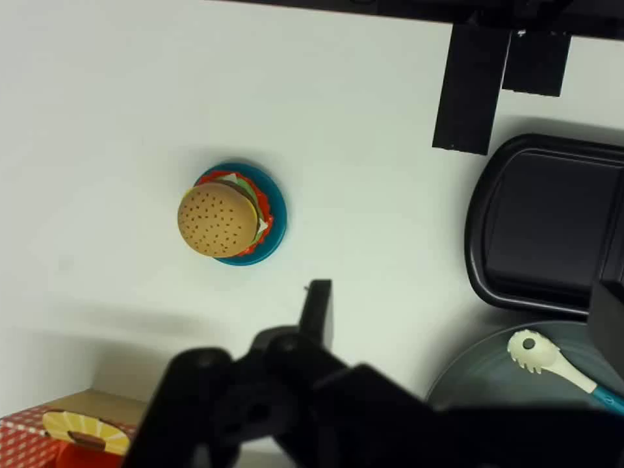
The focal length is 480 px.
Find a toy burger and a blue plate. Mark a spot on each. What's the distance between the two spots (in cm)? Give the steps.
Toy burger: pixel (231, 210), depth ≈ 39.7 cm
Blue plate: pixel (251, 173), depth ≈ 45.0 cm
Gap across the image ≈ 3.8 cm
Depth gap = 45.0 - 39.7 = 5.3 cm
Straight-line distance = √(gap across the image² + depth gap²) = √(3.8² + 5.3²) = 6.5 cm
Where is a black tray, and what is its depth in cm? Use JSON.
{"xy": [591, 212], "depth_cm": 42.9}
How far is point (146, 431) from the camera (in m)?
0.09
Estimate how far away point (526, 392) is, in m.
0.46
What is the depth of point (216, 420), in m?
0.09
